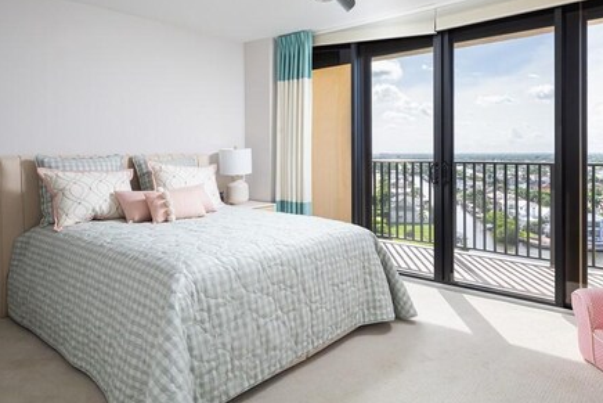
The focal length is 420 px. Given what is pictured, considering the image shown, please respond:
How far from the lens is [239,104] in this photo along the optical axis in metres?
4.81

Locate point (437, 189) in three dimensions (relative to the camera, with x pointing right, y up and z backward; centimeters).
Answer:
(121, 11, -367)

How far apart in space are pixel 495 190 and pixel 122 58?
3.83m

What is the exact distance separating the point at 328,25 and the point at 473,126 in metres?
1.72

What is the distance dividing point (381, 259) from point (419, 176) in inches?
88.0

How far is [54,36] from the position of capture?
3.37 meters

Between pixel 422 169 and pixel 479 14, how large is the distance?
76.8 inches

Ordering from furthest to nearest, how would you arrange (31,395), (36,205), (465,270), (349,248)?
(465,270), (36,205), (349,248), (31,395)

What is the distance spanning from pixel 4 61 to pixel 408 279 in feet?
12.1

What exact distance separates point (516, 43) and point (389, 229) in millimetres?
2499

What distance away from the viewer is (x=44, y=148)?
3390 millimetres

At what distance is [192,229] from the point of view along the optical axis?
9.10 feet

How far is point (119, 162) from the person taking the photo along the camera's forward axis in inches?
142

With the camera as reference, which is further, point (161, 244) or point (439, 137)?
point (439, 137)

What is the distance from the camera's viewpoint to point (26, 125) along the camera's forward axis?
329 cm

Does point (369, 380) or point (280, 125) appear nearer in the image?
point (369, 380)

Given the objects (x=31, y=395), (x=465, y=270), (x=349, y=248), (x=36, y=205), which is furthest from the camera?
(x=465, y=270)

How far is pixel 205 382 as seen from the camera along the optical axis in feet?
6.24

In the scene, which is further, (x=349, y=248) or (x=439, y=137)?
(x=439, y=137)

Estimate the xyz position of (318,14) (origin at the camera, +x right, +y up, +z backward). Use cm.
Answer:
(16, 170, -376)

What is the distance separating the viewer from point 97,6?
3555 millimetres

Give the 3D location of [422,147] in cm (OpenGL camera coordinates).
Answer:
(127, 57, -432)

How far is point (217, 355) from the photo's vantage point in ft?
6.41
